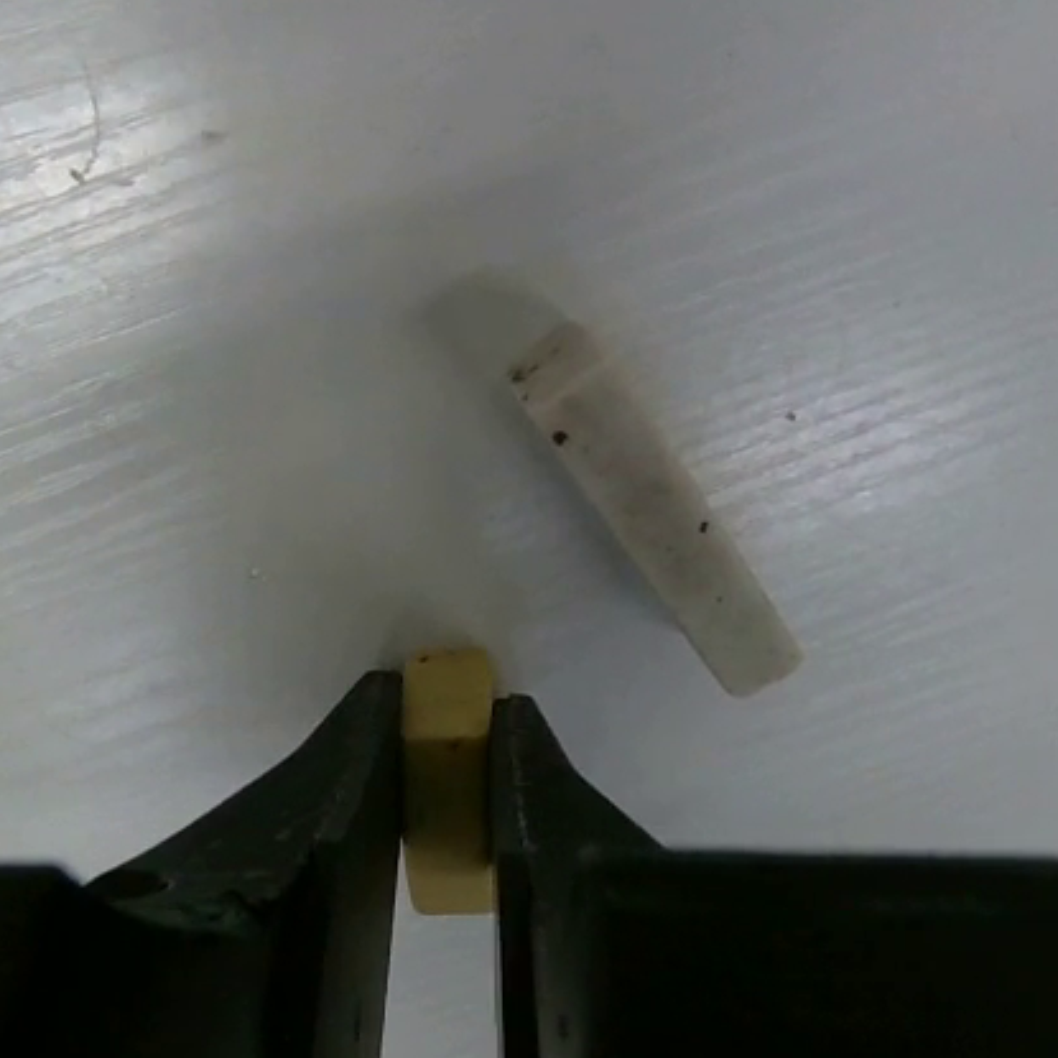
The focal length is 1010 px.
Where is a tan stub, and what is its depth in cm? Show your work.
Pixel: (449, 689)
Edge pixels: (449, 648), (449, 913)
Size in the image = 913 - 648 = 265 px
Actual size ≈ 3.7 cm
Depth = focal length · actual size / size in the image = 1010 · 3.7 / 265 = 14.1 cm
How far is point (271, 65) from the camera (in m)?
0.111
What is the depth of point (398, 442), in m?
0.133
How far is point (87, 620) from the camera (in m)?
0.137
